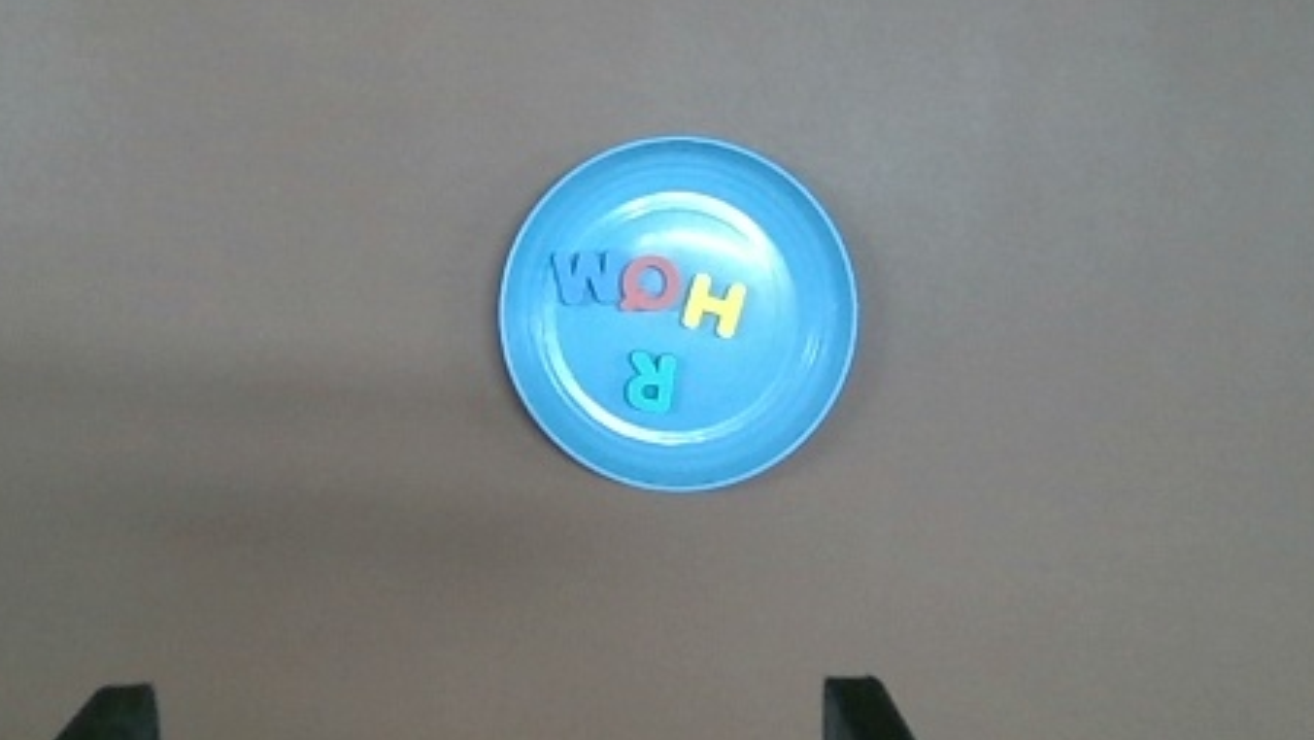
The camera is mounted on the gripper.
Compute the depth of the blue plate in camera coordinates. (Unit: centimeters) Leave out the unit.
64.1
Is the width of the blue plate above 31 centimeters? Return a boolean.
False
